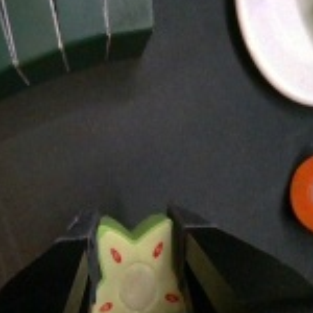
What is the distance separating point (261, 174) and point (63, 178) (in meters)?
0.110

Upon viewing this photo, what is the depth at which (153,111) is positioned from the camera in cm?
18.0

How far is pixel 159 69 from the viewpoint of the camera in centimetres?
18.1

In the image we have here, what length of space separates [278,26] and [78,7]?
0.365 feet

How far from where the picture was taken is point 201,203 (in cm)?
18.5

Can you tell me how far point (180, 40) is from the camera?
184 millimetres

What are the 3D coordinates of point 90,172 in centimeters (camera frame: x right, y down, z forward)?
(-3.5, 0.6, 17.3)

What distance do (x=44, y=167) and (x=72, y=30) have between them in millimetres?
58

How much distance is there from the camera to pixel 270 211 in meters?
0.193

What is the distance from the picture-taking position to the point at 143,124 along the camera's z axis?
179mm

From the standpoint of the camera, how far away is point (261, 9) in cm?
18.6

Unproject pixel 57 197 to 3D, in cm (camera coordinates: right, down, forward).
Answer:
(-5.3, 1.6, 17.0)

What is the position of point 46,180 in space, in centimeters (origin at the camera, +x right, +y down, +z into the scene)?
(-5.8, 0.9, 16.9)

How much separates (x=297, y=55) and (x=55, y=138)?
0.446 ft

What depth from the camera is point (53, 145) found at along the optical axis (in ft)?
0.556

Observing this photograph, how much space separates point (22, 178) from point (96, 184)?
1.57 inches

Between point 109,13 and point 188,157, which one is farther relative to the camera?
point 188,157

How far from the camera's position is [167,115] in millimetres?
182

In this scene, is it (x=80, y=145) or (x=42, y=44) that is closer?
(x=42, y=44)
